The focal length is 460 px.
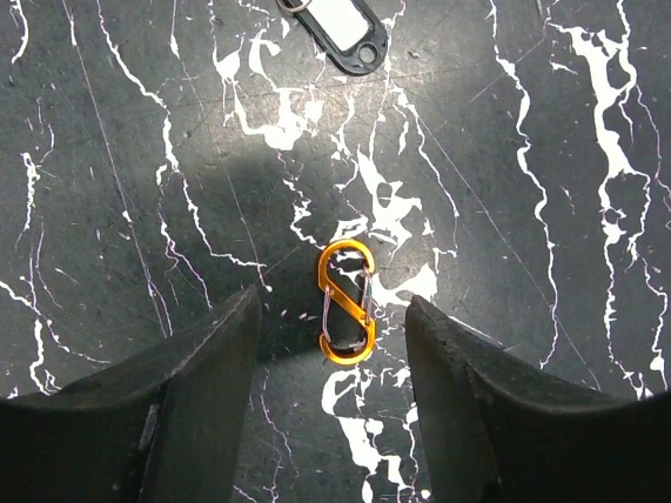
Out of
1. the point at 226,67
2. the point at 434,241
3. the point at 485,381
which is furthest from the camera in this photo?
the point at 434,241

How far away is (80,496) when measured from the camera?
0.053 metres

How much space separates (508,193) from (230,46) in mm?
121

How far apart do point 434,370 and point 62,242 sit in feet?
0.463

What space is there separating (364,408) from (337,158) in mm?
105

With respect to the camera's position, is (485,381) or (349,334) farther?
(349,334)

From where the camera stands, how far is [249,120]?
0.168 m

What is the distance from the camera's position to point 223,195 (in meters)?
0.172

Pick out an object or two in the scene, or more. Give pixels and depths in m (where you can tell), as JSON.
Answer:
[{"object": "keyring", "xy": [344, 302]}, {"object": "keys", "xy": [322, 7], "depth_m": 0.161}]

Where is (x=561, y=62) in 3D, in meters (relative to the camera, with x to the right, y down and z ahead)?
(0.089, -0.074, 0.179)

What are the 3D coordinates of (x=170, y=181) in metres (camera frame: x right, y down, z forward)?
(-0.060, -0.026, 0.169)

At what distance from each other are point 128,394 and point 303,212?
11.5 centimetres

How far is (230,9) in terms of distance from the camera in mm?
160

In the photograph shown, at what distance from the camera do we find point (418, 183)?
18.1 centimetres

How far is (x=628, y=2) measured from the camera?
0.582 ft

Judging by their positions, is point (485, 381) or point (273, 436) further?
point (273, 436)

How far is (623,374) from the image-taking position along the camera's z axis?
0.691ft

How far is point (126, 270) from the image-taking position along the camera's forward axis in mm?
173
